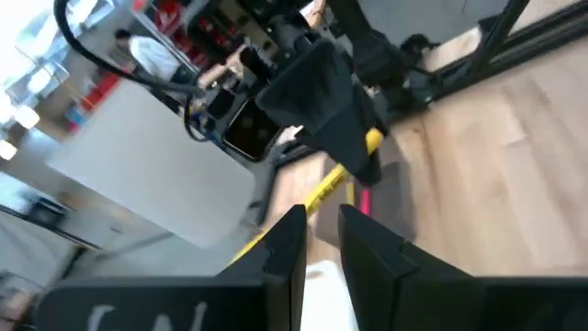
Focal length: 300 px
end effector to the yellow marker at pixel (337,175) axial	7 centimeters
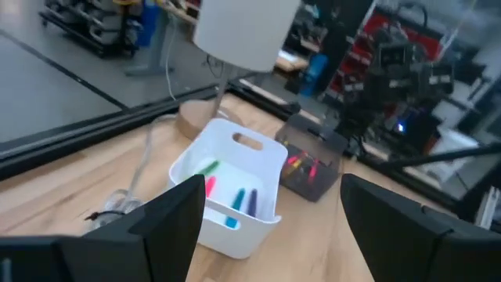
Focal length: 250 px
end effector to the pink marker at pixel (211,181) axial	27 centimeters
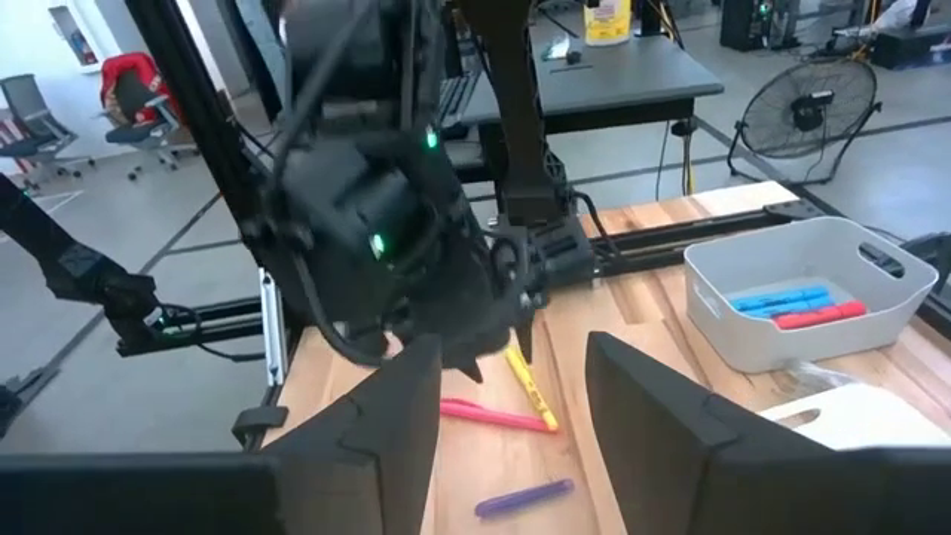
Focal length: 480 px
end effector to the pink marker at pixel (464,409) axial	33 centimeters
